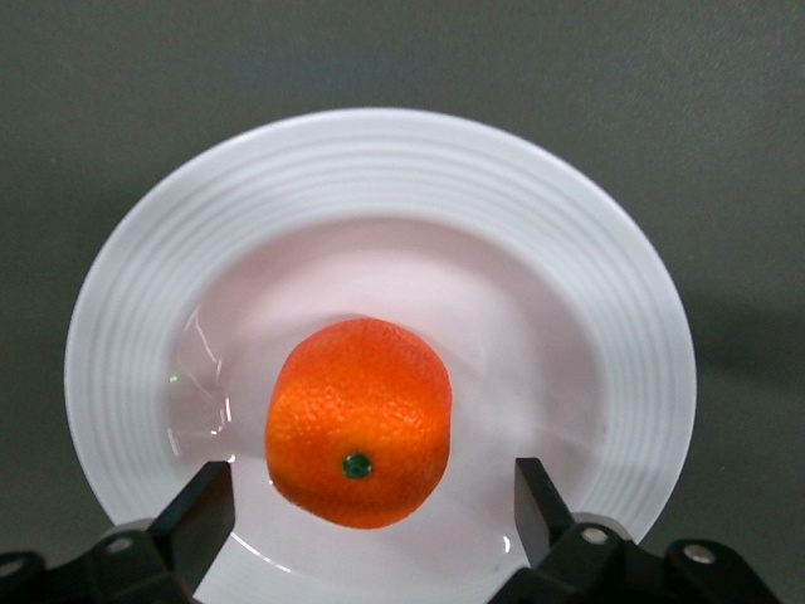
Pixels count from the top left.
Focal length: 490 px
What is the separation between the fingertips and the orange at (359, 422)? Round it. Approx. 4 centimeters.
